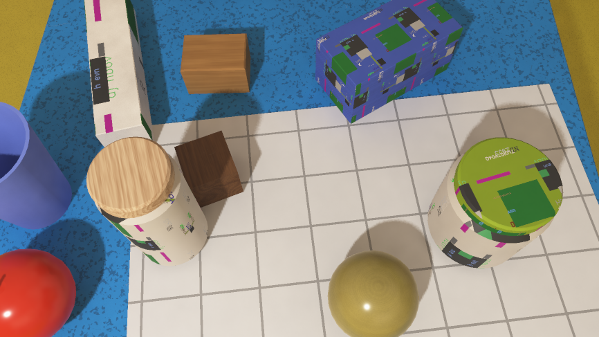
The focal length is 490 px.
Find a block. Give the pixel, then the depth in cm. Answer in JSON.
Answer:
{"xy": [216, 64], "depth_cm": 49.9}

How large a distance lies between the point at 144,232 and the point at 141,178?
1.81 inches

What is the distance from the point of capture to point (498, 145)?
1.267ft

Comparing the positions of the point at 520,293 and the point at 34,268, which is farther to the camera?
the point at 520,293

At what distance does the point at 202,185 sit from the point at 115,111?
0.12 metres

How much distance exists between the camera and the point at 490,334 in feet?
1.37

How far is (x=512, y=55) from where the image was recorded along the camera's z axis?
550 millimetres

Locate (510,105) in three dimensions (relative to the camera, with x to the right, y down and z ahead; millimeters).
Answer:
(221, -66, 518)

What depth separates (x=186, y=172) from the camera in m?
0.44

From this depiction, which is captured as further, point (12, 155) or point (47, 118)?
point (47, 118)

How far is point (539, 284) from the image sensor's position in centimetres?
43.6

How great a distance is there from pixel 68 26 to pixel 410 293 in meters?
0.49

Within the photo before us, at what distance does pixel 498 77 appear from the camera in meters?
0.54

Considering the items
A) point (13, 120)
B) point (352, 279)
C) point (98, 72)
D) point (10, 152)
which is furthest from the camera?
point (98, 72)

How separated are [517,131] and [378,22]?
180mm

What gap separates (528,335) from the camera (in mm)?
418

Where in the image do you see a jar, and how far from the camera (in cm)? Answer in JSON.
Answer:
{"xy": [494, 202], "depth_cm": 36.5}

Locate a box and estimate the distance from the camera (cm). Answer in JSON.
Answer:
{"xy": [116, 68], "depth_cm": 49.6}

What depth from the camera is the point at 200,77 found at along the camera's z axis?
0.51 meters

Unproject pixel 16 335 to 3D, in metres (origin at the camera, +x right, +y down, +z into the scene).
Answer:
(-0.214, 0.126, 0.374)
